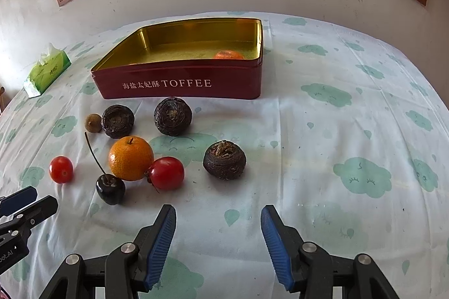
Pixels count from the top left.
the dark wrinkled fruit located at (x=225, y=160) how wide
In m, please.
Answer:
I'd put it at 0.033 metres.
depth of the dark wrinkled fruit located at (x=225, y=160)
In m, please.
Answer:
It's about 0.153 metres away.
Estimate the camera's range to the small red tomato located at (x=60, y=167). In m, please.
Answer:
0.161 metres.
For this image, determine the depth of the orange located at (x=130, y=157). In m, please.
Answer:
Roughly 0.149 metres.
